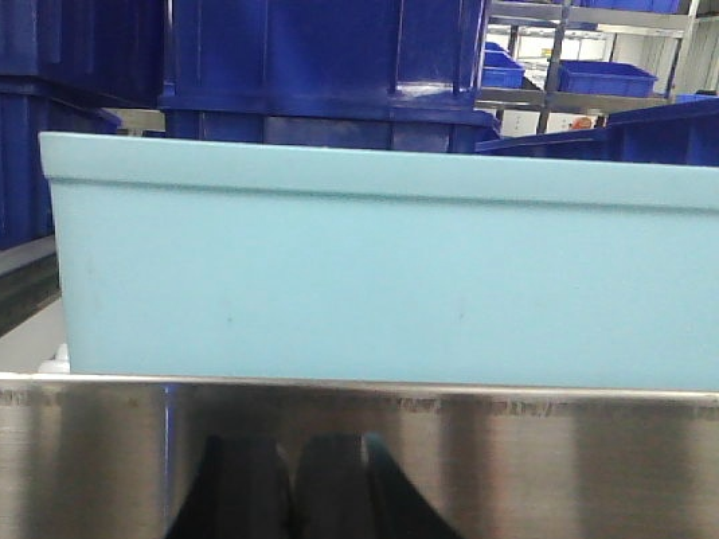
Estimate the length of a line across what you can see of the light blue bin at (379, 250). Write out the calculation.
Physical size ≈ 9.0 cm
Edges: (376, 380), (383, 152)
Size in pixels = √((383 - 376)² + (380 - 152)²) = 228 px
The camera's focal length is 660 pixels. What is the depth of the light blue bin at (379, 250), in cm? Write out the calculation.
Depth = focal length × physical size / size in pixels = 660 × 9.0 / 228 = 26.1 cm
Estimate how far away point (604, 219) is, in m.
0.25
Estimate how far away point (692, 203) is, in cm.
25.2
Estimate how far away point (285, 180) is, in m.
0.24
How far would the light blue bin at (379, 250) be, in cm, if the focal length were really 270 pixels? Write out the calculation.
Depth = focal length × physical size / size in pixels = 270 × 9.0 / 228 = 10.7 cm
